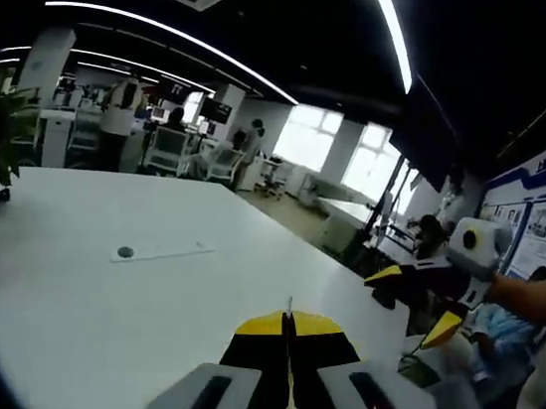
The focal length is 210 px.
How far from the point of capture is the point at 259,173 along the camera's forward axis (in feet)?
15.182

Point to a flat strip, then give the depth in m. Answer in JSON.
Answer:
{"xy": [125, 252], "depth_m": 0.388}

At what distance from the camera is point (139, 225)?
51.1cm

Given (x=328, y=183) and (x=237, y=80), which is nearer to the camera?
(x=328, y=183)

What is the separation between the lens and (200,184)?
3.628 ft

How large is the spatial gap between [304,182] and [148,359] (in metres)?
5.255

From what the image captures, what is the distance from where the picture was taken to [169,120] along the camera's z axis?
2680mm

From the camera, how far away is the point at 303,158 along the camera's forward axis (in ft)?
18.190

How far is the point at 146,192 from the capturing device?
72.8cm

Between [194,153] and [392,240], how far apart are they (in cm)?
356.8

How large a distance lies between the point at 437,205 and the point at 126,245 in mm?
4762

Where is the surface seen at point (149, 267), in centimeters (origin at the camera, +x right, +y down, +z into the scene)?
(-27.2, 13.3, 38.8)

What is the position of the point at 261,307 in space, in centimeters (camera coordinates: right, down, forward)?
(-2.9, 22.3, 42.0)

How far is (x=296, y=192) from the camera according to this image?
541.5 cm

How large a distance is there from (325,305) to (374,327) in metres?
0.158

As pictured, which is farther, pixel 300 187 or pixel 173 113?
pixel 300 187

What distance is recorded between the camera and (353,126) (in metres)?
4.807

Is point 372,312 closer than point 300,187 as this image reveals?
Yes
